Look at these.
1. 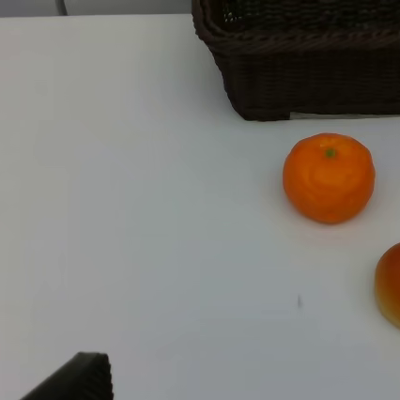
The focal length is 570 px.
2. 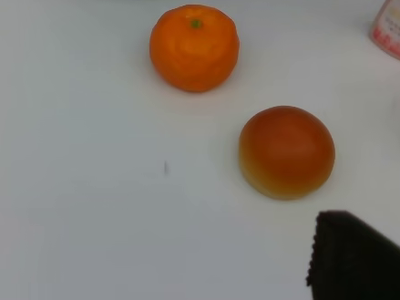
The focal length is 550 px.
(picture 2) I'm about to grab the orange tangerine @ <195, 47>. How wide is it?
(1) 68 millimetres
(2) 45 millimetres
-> 1
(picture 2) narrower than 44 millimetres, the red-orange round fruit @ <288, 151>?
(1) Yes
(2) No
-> 2
